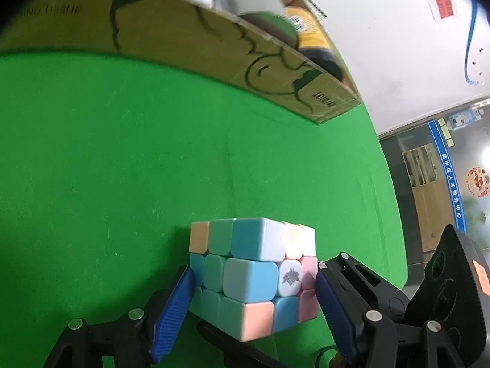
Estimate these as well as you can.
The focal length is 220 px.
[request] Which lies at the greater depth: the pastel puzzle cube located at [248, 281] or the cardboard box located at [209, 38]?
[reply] The cardboard box
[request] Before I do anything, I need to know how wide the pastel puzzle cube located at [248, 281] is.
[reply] 2.3 cm
